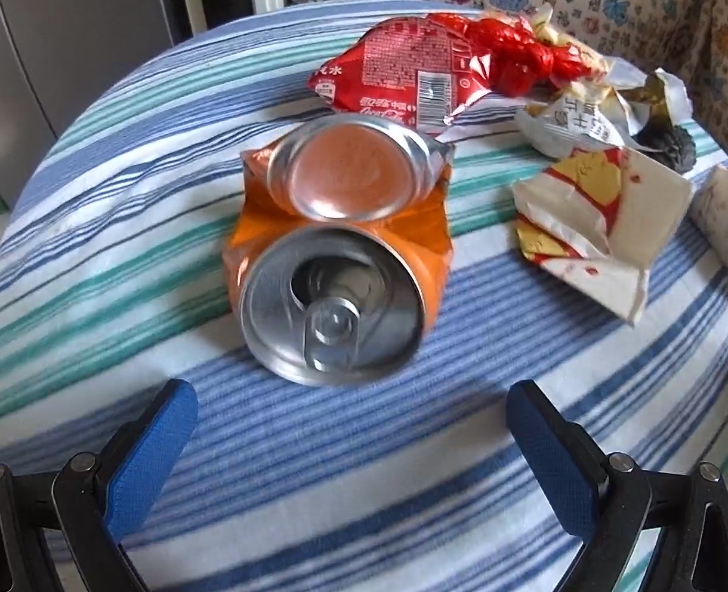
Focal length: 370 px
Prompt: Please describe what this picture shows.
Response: The picture shows a crushed orange can and several pieces of crumpled packaging on a striped cloth, with two blue-padded gripper fingers in the foreground.

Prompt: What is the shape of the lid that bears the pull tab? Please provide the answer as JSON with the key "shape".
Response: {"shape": "round"}

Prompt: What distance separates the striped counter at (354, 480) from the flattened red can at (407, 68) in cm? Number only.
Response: 19.4

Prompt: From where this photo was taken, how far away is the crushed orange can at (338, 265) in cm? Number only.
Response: 9.5

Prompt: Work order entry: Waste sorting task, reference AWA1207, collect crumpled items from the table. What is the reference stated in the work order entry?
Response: AWA1207

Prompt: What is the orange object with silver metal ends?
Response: A crushed drink can

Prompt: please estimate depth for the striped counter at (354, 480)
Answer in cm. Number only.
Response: 10.1

